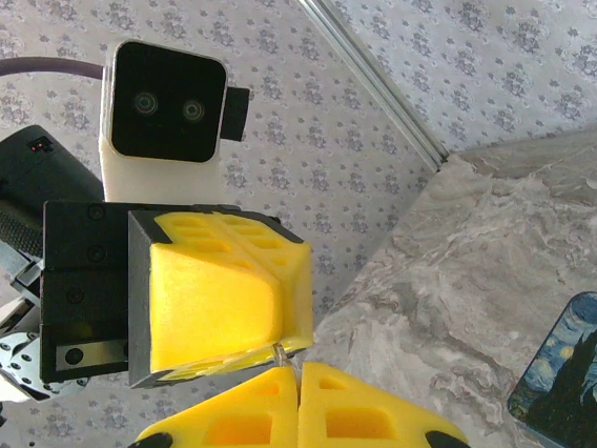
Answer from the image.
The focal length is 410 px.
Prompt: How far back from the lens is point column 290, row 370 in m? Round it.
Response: about 0.09 meters

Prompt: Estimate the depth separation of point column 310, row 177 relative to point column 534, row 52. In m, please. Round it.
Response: about 0.23 meters

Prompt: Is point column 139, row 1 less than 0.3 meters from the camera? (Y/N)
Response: N

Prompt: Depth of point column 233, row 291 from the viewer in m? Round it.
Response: about 0.10 meters

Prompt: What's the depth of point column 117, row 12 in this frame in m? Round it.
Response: about 0.69 meters

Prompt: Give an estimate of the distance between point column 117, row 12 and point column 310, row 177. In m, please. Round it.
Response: about 0.45 meters

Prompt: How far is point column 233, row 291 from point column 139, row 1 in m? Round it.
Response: about 0.77 meters

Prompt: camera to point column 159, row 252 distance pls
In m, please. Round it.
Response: about 0.11 meters

